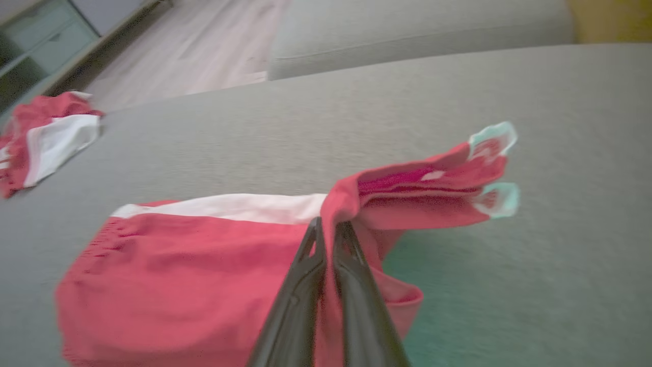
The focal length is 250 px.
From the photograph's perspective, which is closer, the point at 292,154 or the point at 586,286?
the point at 586,286

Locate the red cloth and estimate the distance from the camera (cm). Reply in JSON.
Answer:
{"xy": [178, 275], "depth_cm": 16.7}

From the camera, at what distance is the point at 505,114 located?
0.714 feet

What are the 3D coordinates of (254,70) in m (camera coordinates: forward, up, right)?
(1.203, 0.648, -0.345)

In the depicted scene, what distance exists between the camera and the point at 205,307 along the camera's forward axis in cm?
14.9

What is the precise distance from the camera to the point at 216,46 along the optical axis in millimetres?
1487

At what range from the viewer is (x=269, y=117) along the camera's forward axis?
0.963ft

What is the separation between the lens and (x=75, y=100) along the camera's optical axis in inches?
17.10

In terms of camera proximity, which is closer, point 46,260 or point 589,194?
point 589,194

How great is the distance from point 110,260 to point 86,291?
0.024 meters

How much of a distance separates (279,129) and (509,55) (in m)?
0.271

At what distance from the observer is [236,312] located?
0.462 ft

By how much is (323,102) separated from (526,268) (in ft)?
0.795

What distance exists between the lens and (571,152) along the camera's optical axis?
184 millimetres

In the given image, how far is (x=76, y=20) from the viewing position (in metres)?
1.577

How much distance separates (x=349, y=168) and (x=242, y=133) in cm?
14.3

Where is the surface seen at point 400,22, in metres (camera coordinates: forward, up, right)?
(0.421, 0.310, 0.126)

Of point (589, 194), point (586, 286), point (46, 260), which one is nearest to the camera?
point (586, 286)
